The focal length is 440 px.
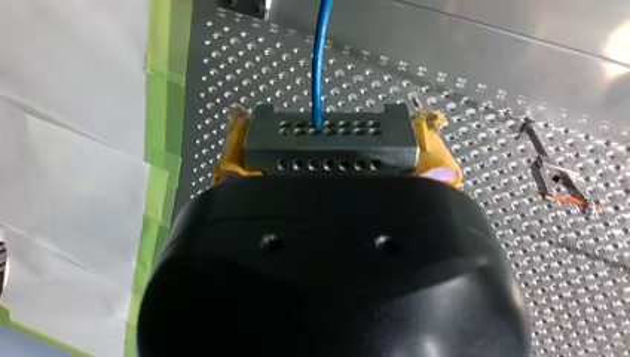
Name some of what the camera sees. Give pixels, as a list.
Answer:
- connector (329, 139)

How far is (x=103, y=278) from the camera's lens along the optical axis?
710 millimetres

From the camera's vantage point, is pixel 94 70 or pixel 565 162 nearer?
pixel 565 162

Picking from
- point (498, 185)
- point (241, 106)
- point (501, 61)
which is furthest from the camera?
point (241, 106)

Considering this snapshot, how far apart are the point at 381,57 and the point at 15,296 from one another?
30.42 inches

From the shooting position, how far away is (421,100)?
462mm

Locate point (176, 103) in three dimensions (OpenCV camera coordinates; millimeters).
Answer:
(-167, -96, 539)

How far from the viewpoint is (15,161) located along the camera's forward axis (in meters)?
0.66

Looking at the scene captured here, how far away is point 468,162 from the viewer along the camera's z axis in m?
0.48

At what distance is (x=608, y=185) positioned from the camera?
0.45 metres

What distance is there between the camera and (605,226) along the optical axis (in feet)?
1.53

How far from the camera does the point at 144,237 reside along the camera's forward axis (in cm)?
64.7

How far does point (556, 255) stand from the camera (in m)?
0.49

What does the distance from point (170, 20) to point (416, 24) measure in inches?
10.58

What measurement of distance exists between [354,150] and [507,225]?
1.421 feet

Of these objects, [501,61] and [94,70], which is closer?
[501,61]

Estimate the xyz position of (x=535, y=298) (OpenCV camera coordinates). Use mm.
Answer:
(259, 134, 522)

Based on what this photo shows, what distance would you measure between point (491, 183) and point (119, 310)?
0.60 metres
